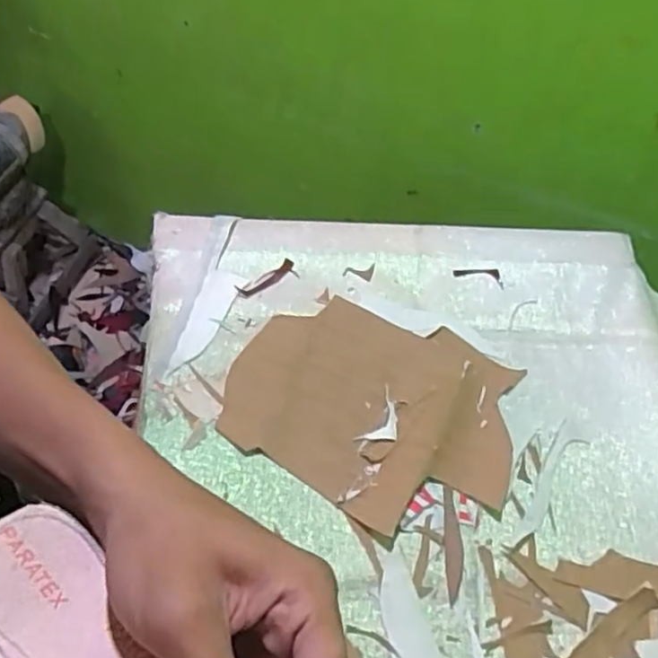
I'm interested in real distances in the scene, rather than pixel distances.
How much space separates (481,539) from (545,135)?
630 mm

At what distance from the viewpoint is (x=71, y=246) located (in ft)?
5.430

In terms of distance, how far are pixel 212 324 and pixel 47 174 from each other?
3.145 feet

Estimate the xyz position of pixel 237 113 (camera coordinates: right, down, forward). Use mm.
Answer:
(-180, -421, 1246)

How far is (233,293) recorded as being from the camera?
79.5cm

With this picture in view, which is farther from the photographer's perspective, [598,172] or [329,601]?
[598,172]

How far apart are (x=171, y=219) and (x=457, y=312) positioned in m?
0.377

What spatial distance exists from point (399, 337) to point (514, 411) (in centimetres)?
14.7

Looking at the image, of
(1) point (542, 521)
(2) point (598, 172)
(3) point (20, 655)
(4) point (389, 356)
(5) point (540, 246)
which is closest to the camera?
(3) point (20, 655)

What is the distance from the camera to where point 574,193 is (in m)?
1.093

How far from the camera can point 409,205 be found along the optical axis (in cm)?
124.1

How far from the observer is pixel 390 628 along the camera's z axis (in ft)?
2.072

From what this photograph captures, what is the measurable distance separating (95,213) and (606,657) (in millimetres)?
1423

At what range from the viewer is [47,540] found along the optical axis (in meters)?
0.273

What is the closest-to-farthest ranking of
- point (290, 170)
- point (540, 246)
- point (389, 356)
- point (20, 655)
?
point (20, 655) → point (389, 356) → point (540, 246) → point (290, 170)

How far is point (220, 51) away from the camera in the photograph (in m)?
1.130

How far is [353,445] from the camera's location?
71.2cm

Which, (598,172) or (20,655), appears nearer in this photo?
(20,655)

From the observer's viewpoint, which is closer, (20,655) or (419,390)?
(20,655)

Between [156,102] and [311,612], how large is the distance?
1213 mm

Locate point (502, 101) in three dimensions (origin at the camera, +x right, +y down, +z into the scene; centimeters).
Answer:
(25.9, -34.8, 100.2)

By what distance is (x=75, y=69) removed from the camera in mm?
1244

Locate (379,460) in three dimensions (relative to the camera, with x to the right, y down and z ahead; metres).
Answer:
(0.048, 0.130, 0.703)
